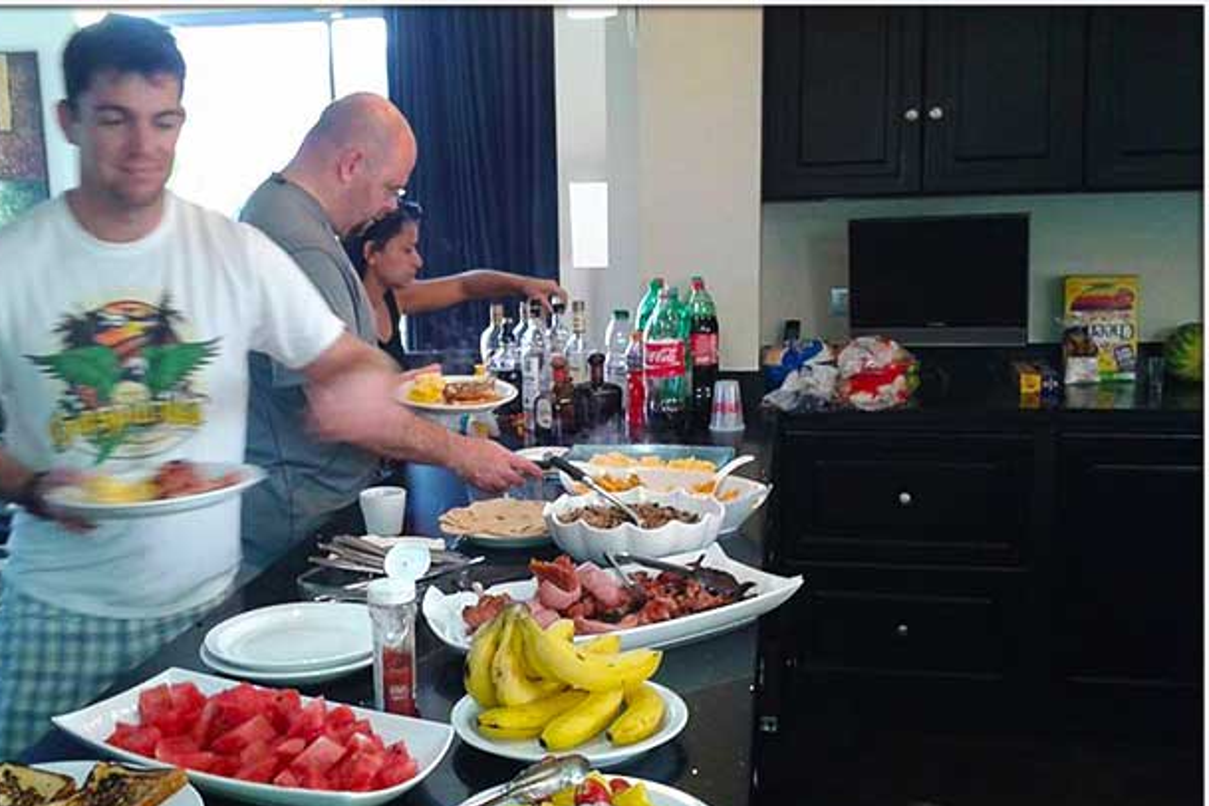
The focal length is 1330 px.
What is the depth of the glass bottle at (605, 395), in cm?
294.1
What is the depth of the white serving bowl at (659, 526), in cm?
168.8
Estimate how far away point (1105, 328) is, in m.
3.006
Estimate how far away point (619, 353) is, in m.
3.080
